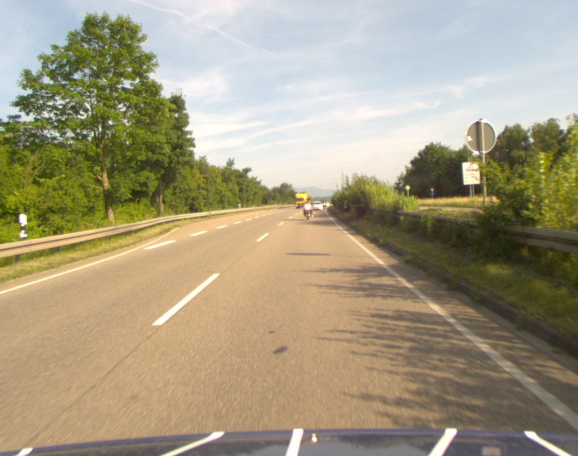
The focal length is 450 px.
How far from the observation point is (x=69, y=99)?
2023 centimetres

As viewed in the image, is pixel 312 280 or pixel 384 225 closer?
pixel 312 280

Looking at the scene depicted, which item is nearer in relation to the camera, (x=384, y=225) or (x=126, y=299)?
(x=126, y=299)

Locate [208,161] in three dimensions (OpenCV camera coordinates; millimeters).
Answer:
(-9326, -7888, 52942)

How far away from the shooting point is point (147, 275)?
1083cm

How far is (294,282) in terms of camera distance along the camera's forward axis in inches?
365

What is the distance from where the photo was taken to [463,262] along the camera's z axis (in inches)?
358

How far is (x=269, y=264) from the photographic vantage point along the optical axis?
12.0 m

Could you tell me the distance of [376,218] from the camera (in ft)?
73.2

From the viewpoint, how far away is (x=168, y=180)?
119 feet

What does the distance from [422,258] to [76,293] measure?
7.42 meters

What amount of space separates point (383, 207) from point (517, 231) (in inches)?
542

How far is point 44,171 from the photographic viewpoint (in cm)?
2067

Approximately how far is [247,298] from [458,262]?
435 centimetres

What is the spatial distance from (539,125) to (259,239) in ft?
231

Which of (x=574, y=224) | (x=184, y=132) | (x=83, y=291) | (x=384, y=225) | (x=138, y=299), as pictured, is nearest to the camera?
(x=574, y=224)

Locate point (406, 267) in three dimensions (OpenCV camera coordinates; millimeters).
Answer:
(2759, 891, 10499)

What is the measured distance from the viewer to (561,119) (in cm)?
7116

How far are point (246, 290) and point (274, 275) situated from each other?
168cm

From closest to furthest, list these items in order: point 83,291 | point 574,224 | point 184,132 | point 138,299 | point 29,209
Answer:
point 574,224, point 138,299, point 83,291, point 29,209, point 184,132

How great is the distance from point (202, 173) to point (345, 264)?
44.1 metres

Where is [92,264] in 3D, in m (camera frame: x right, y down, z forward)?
(-5.50, 1.01, 12.93)

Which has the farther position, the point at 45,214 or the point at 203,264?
the point at 45,214
